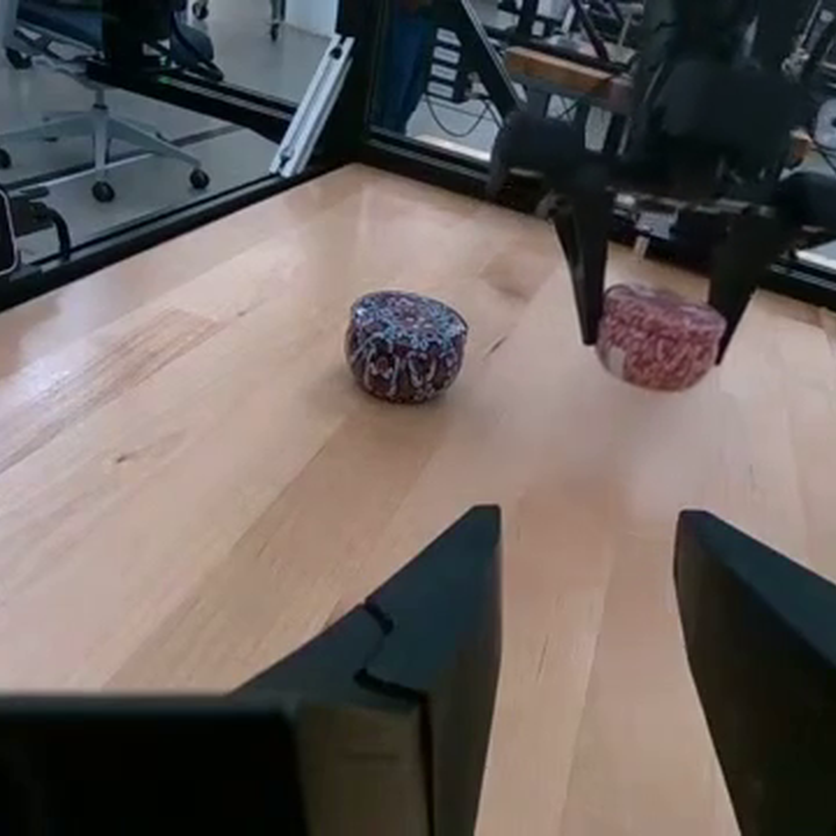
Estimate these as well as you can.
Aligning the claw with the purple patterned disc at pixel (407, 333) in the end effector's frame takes 69 mm to the left and 37 mm down.
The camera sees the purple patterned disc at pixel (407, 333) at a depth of 372 mm.
